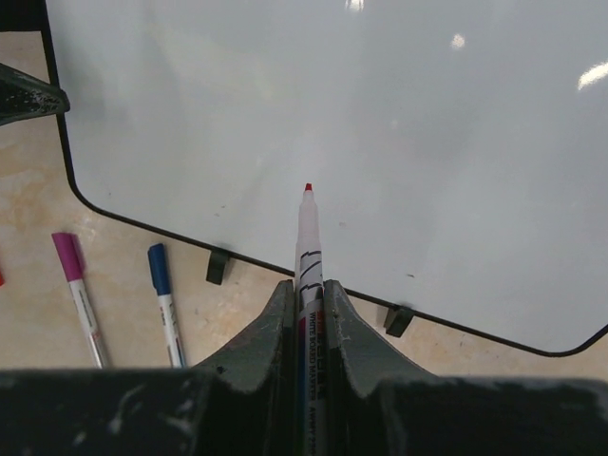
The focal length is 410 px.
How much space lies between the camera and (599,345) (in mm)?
353

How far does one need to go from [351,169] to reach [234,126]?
0.256ft

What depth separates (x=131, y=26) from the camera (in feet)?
0.75

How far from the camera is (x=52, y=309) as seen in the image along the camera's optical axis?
34.3cm

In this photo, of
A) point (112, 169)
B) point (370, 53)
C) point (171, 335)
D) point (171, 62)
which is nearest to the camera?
point (370, 53)

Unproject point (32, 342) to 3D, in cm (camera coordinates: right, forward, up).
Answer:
(-21.9, 34.0, -9.3)

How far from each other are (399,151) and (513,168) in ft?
0.22

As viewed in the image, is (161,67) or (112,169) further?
(112,169)

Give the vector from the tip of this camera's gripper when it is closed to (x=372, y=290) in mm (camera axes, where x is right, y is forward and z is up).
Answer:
(51, 171, -27)

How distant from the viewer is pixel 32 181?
350 millimetres

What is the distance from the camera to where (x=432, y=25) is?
197 mm

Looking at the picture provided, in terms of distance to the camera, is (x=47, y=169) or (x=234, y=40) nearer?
(x=234, y=40)

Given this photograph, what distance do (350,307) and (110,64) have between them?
220 mm

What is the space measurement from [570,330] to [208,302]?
0.29 m

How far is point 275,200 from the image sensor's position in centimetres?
28.8

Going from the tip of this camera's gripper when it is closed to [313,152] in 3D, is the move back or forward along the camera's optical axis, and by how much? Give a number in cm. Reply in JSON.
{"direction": "forward", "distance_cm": 10.9}

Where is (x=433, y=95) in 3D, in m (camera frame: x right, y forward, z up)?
(0.070, 0.218, 0.071)

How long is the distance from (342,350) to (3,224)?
36.9 cm

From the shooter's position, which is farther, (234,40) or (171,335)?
(171,335)

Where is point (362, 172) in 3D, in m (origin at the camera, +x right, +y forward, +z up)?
(0.037, 0.258, 0.035)

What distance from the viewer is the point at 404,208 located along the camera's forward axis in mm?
268

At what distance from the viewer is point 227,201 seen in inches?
11.71

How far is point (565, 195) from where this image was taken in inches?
9.28

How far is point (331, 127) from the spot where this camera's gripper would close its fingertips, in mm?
126

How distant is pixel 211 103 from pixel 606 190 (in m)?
0.24

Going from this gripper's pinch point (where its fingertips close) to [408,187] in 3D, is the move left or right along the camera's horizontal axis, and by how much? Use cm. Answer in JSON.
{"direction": "right", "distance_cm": 6.3}

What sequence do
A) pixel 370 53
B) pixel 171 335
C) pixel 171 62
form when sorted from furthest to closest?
pixel 171 335 → pixel 171 62 → pixel 370 53
